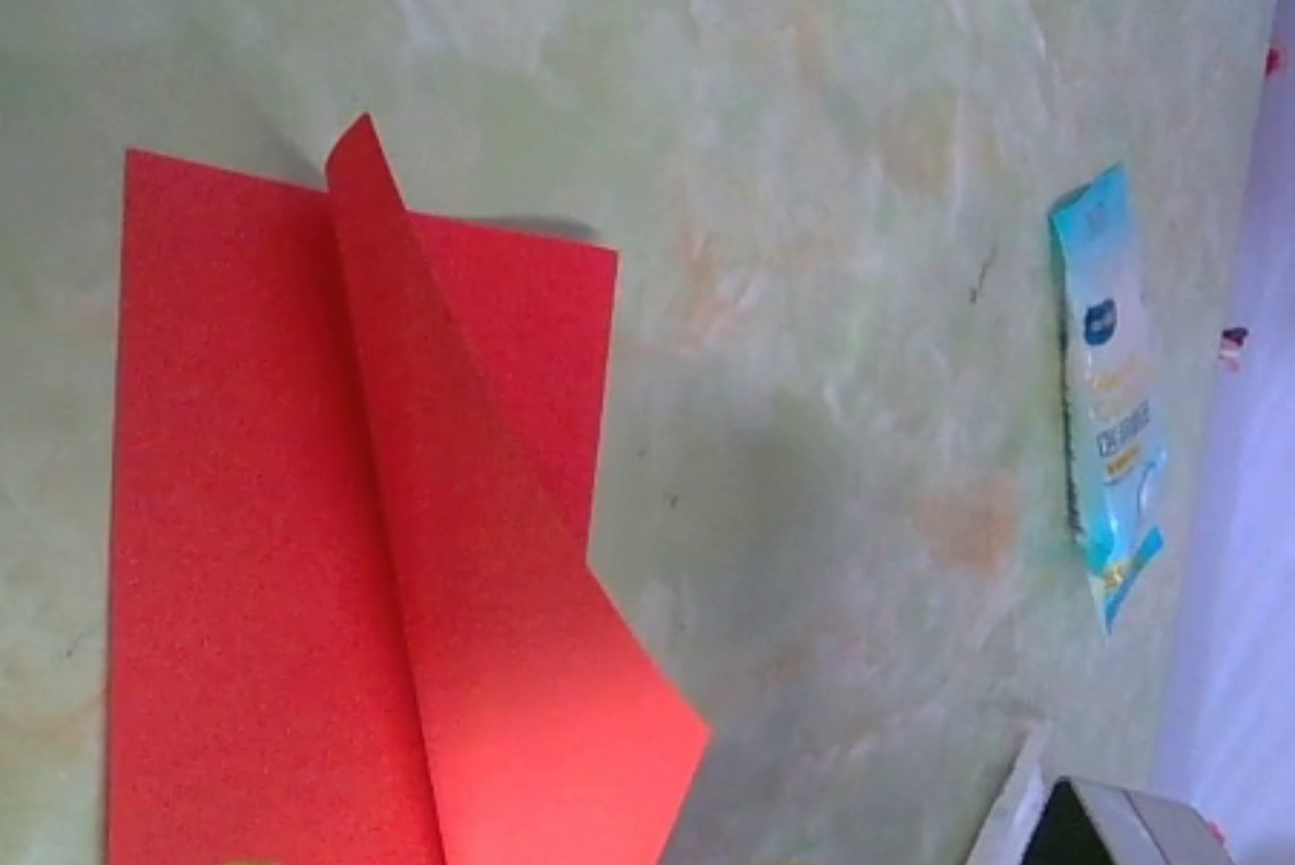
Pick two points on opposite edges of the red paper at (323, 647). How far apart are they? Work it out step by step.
Real size ≈ 7.5 cm
Endpoints: (114, 643), (645, 655)
Size in pixels = sqrt((645 - 114)^2 + (655 - 643)^2) = 531 px
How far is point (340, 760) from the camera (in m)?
0.183
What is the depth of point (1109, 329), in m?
0.428
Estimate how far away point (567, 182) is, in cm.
21.0
